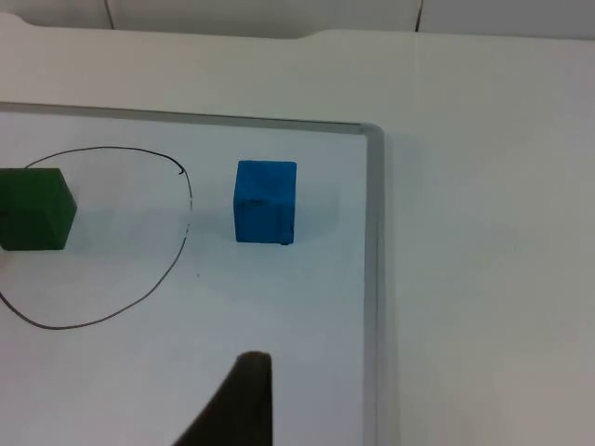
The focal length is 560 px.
* **the green cube seen at (x=35, y=209) camera distance:** 0.440 metres
* **width (the blue cube seen at (x=267, y=202)):** 0.049 metres
* **the blue cube seen at (x=267, y=202) long side:** 0.069 metres
* **lens-to-blue cube seen at (x=267, y=202) distance:** 0.448 metres
* **Euclidean the green cube seen at (x=35, y=209)–the blue cube seen at (x=267, y=202):** 0.178 metres
